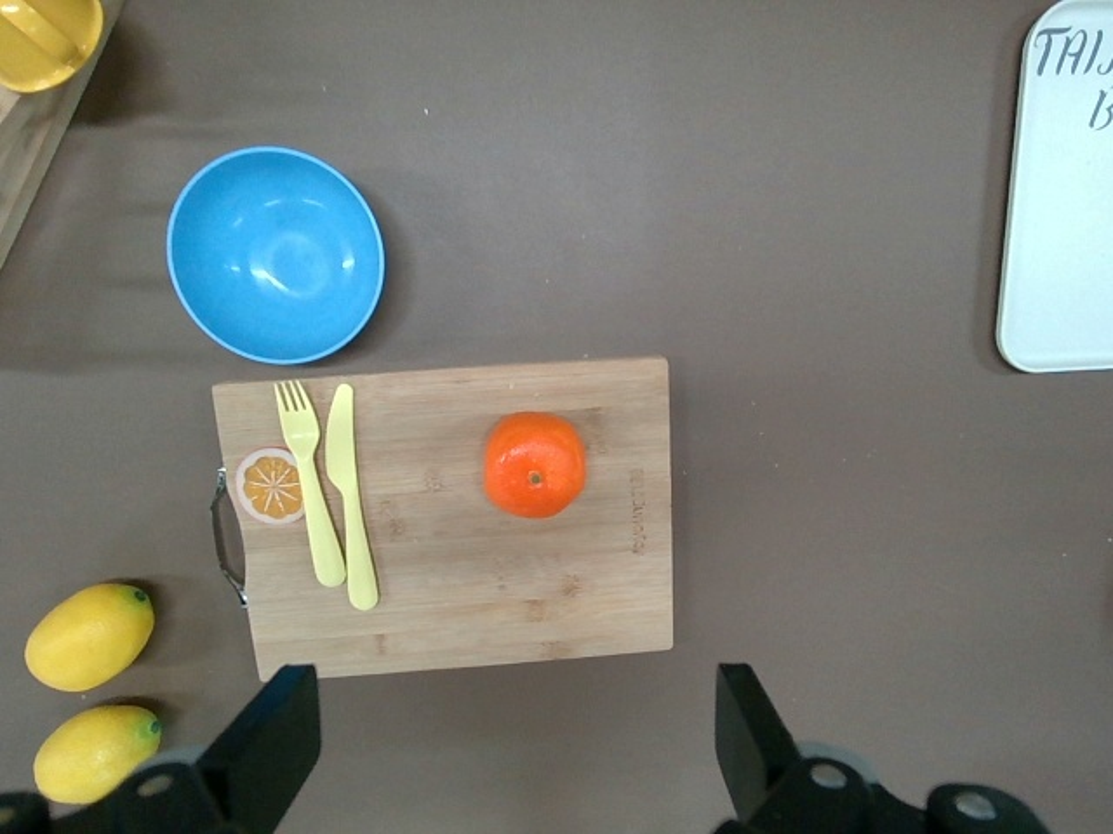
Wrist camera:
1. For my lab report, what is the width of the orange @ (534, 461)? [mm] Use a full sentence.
The breadth of the orange @ (534, 461) is about 67 mm.
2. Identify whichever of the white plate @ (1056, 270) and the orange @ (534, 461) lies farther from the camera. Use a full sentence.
Given the white plate @ (1056, 270) and the orange @ (534, 461), the farther one from the lens is the white plate.
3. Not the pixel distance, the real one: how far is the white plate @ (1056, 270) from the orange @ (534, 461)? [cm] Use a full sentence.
Measured point to point, the white plate @ (1056, 270) and the orange @ (534, 461) are 43.0 cm apart.
